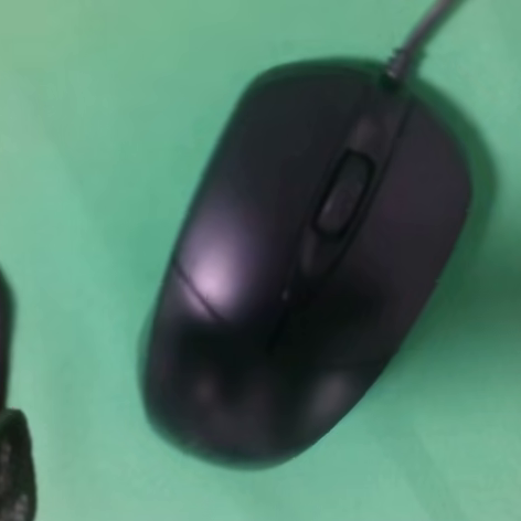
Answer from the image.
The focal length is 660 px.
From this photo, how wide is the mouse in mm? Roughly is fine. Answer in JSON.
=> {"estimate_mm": 58}
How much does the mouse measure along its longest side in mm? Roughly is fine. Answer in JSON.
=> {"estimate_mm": 108}
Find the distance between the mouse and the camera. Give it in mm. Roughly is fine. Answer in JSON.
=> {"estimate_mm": 145}
